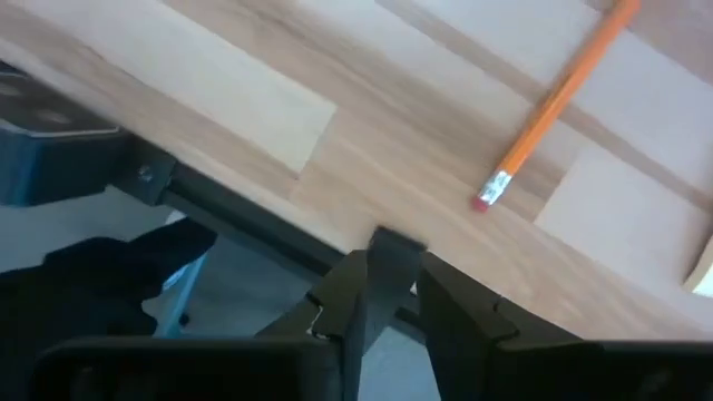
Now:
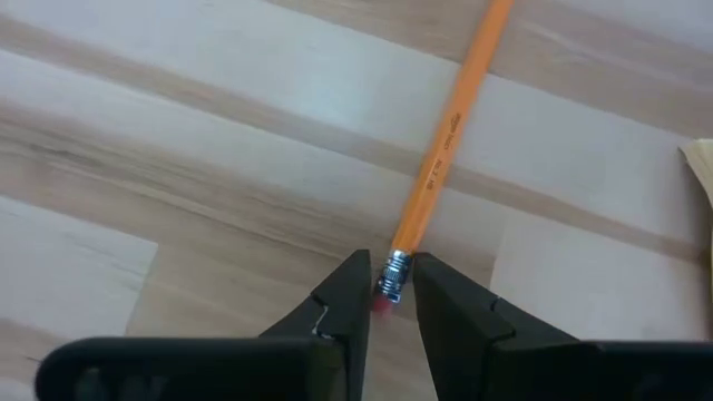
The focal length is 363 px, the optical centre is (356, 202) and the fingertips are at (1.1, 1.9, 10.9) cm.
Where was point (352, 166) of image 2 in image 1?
[490, 83]
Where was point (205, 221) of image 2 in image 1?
[372, 97]
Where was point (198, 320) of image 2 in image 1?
[356, 164]
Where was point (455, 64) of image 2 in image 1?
[599, 15]
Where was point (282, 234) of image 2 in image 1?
[423, 120]
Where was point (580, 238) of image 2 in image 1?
[631, 176]
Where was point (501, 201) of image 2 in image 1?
[586, 133]
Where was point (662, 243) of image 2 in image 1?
[691, 193]
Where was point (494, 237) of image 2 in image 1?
[570, 158]
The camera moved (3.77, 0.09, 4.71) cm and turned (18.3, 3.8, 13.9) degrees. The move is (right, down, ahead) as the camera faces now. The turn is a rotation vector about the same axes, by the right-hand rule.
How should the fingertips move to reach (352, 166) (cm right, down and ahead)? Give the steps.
In image 1: (490, 83)
Lens distortion: small
With the camera's turn undone = (490, 83) rotated by (-18.3, -3.8, -13.9) degrees = (440, 180)
Disparity in x = 440 − 352 = 88 px
Pixels from centre = 440 − 356 = 84 px
Depth = (focal length × move right − pixels from centre × move ahead) / disparity = (363 × 3.77 − 84 × 4.71) / 88 = (1368.51 − 395.64) / 88 = 972.87 / 88 = 11.1 cm
Right of the camera = (x − centre x) × depth / focal length = (352 − 356) × 11.1 / 363 = -0.1 cm
Down from the camera = (y − centre y) × depth / focal length = (166 − 202) × 11.1 / 363 = -1.1 cm
Offset = (right, down, depth) − fingertips = (-0.1, -1.1, 11.1) − (1.1, 1.9, 10.9) = (-1.2, -3.0, 0.2) cm
Between the fingers? no
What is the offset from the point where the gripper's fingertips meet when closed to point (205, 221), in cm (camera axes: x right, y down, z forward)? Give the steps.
In image 1: (372, 97)
Lens distortion: small
With the camera's turn undone = (372, 97) rotated by (-18.3, -3.8, -13.9) degrees = (337, 217)
Disparity in x = 337 − 205 = 132 px
Pixels from centre = 337 − 356 = -19 px
Depth = (focal length × move right − pixels from centre × move ahead) / disparity = (363 × 3.77 − (-19) × 4.71) / 132 = (1368.51 − (-89.49)) / 132 = 1458 / 132 = 11.0 cm
Right of the camera = (x − centre x) × depth / focal length = (205 − 356) × 11.0 / 363 = -4.6 cm
Down from the camera = (y − centre y) × depth / focal length = (221 − 202) × 11.0 / 363 = 0.6 cm
Offset = (right, down, depth) − fingertips = (-4.6, 0.6, 11.0) − (1.1, 1.9, 10.9) = (-5.7, -1.3, 0.1) cm
Between the fingers? no
